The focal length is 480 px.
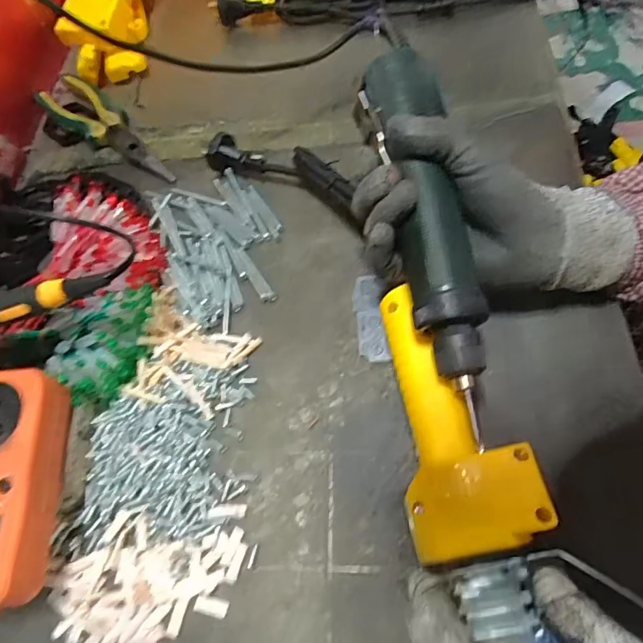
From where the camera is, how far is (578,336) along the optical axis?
0.32 metres

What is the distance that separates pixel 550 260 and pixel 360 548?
20.5 centimetres

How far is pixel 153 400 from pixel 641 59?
5.457 feet

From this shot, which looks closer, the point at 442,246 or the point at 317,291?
the point at 442,246

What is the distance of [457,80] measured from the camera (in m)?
0.43

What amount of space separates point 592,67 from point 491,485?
1.53 meters

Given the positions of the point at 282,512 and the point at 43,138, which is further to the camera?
the point at 43,138

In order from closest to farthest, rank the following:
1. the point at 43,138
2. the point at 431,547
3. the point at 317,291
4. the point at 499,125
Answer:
the point at 431,547, the point at 317,291, the point at 499,125, the point at 43,138

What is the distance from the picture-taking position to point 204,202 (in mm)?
412

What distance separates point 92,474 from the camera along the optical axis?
320mm

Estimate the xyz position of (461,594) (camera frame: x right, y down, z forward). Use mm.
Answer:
(70, 136, 239)

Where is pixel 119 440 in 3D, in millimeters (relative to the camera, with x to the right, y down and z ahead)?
(-138, 81, 327)

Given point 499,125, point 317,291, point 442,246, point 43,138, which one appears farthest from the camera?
point 43,138

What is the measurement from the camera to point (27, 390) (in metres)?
0.29

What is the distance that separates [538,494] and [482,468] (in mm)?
28

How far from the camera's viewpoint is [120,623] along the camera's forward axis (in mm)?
282

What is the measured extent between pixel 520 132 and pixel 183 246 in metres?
0.30

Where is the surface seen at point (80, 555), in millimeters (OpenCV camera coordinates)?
(-151, 146, 301)

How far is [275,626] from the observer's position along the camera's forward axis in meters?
0.28

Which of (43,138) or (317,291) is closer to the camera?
(317,291)

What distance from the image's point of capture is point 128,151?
44.8 centimetres

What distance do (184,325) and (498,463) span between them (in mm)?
234

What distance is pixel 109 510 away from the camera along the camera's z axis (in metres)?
0.31
